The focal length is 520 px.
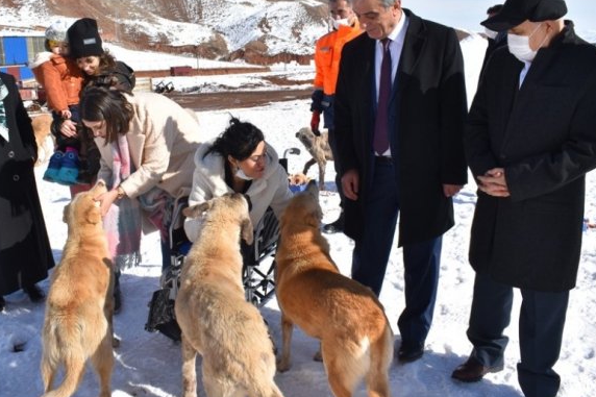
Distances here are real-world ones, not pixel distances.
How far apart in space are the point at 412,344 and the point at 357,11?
234cm

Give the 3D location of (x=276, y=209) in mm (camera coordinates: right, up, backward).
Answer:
(-177, -92, -4199)

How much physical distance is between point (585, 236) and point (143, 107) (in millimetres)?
4980

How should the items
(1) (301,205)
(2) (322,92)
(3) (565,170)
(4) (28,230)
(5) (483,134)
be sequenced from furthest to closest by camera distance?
(2) (322,92) → (4) (28,230) → (1) (301,205) → (5) (483,134) → (3) (565,170)

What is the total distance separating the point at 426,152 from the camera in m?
3.38

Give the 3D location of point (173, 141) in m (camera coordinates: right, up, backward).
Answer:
(-1.02, 0.47, -4.16)

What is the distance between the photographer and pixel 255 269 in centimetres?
419

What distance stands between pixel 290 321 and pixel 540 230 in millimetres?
1732

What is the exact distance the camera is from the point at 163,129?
13.3ft

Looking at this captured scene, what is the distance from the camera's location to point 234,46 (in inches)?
2376

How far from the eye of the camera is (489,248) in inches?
127

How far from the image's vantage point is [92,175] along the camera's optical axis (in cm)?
438

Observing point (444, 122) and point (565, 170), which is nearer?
point (565, 170)

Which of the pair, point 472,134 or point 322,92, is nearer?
point 472,134

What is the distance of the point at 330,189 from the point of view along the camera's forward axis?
869 centimetres

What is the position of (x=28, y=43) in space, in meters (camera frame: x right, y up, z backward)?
(-13.96, 8.05, -25.62)

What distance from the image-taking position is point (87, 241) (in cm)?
372

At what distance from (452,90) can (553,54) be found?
0.70 m

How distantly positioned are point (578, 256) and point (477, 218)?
1.91 ft

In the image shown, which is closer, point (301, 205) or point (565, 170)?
point (565, 170)

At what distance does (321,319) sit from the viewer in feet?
9.92

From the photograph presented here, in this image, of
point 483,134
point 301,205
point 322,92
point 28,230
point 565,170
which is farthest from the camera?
point 322,92

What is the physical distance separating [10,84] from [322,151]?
4982 mm
